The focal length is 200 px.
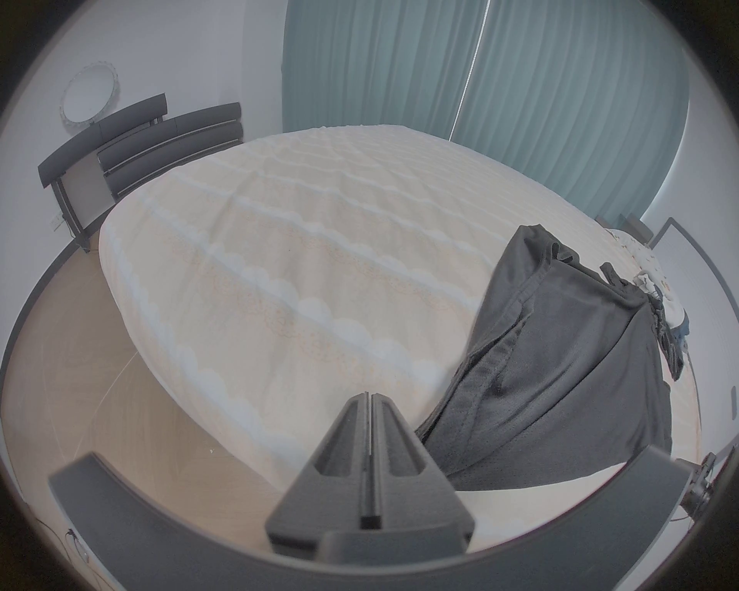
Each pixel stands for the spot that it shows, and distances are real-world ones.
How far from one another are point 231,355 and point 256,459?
0.061 metres

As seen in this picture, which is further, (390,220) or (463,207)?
(463,207)

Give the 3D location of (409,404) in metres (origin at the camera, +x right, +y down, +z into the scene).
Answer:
(0.023, 0.061, 0.101)

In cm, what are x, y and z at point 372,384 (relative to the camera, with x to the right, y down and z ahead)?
(0.2, 5.0, 10.6)

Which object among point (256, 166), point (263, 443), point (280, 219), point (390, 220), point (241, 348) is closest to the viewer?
point (263, 443)

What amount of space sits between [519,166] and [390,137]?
1.168m

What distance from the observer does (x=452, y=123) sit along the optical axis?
107.7 centimetres

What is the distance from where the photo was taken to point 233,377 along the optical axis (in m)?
0.094

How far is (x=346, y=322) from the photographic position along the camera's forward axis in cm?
12.7

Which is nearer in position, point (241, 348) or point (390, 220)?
point (241, 348)

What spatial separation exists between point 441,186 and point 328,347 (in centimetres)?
34.7

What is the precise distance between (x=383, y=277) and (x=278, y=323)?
0.085m

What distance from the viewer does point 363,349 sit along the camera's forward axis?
117 mm

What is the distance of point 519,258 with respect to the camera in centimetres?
19.2

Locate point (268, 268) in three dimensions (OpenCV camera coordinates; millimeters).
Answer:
(-78, -21, 144)

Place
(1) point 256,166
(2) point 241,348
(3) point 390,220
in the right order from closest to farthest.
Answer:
(2) point 241,348 → (3) point 390,220 → (1) point 256,166

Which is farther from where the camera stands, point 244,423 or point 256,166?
point 256,166

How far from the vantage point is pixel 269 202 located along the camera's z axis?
203mm

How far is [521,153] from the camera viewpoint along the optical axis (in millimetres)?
997

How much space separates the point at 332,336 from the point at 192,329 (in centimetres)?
9.6

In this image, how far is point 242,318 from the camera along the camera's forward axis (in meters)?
0.116

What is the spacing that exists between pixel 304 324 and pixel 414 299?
81mm

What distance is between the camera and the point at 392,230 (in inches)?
7.92
